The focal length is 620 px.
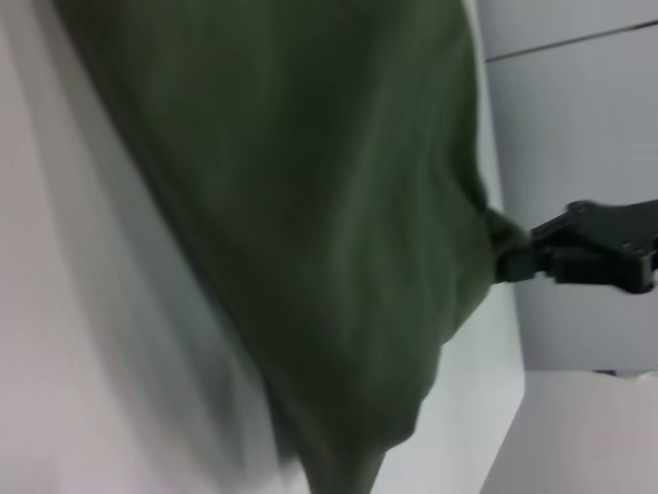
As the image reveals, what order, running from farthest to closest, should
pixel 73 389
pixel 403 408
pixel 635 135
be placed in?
pixel 635 135 > pixel 403 408 > pixel 73 389

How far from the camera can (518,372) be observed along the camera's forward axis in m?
0.718

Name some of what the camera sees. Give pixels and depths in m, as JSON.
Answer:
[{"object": "green cloth", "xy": [308, 205], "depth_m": 0.202}]

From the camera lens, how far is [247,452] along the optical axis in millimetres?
233

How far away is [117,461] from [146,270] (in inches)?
2.22

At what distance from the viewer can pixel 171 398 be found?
200 millimetres

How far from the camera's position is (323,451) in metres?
0.218

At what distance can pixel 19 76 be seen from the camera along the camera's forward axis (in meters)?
0.163

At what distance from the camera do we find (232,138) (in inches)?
7.85

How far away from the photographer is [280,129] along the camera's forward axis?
0.210 m

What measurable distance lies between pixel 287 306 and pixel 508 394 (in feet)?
1.698

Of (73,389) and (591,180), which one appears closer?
(73,389)

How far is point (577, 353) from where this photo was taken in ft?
2.426

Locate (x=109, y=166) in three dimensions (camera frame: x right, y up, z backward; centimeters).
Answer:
(-6.3, 2.5, -18.7)

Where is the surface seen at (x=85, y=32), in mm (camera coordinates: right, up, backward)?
(-66, 61, -178)

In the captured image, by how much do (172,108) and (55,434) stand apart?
0.313 ft

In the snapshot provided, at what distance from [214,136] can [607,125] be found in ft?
1.988

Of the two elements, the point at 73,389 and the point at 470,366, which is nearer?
the point at 73,389
